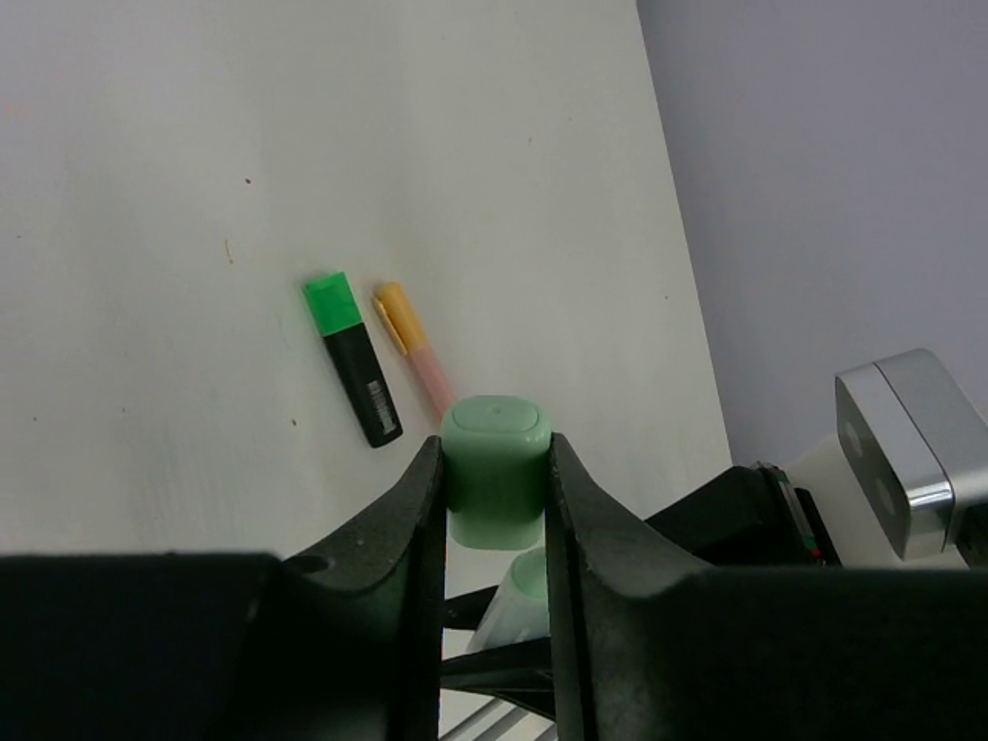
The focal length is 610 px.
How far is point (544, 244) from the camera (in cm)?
53.0
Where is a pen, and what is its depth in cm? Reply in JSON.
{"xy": [395, 312], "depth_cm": 37.8}
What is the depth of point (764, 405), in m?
0.772
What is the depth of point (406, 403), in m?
0.392
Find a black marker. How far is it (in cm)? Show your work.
Pixel: (334, 309)
Edge pixels: (322, 279), (387, 442)
Apparent size = sqrt((387 - 322)^2 + (442 - 279)^2) = 175 px
Physical size: about 10.3 cm
Distance = focal length * physical size / apparent size = 610 * 10.3 / 175 = 35.9 cm
